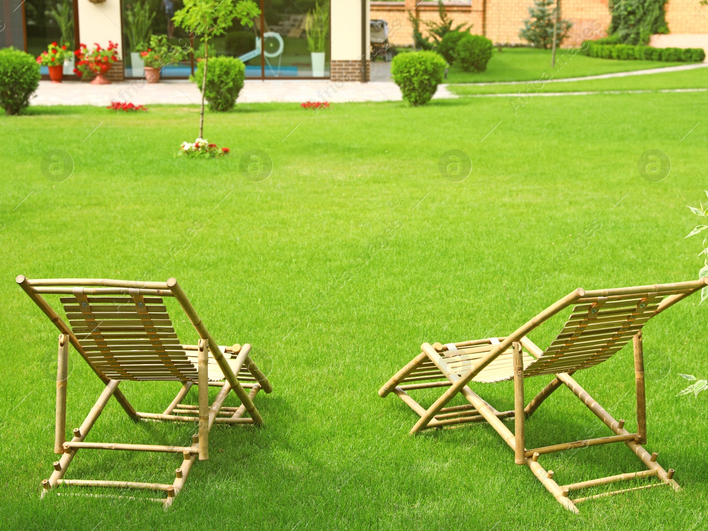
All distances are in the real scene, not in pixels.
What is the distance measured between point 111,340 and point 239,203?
6.46 m

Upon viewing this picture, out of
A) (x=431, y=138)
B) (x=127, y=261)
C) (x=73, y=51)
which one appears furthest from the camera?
(x=73, y=51)

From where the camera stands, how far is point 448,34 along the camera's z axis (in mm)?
29929

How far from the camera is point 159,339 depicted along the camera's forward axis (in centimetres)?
356

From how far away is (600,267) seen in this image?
7.43 m

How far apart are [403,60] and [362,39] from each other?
6.72 m

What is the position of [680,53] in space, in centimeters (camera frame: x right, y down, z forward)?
(1428, -925, 3309)

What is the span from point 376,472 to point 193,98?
741 inches

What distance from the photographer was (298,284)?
6810 mm

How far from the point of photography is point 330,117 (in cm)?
1756

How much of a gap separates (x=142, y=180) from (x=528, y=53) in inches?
1112

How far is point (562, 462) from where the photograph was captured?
157 inches

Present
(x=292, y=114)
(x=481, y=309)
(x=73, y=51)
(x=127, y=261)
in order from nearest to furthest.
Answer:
(x=481, y=309)
(x=127, y=261)
(x=292, y=114)
(x=73, y=51)

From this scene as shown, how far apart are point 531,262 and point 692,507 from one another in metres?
4.15

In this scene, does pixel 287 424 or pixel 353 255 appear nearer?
pixel 287 424

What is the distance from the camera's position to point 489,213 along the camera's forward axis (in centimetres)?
948

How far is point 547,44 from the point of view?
3820cm

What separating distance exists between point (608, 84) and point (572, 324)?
75.5 feet

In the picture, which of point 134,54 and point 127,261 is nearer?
point 127,261

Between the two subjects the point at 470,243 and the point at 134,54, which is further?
the point at 134,54

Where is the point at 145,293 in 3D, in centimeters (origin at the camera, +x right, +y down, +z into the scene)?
(-90, 12, 329)

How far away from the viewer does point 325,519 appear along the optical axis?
11.3ft

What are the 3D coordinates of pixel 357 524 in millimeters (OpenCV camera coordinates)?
(18, 1168, 3418)
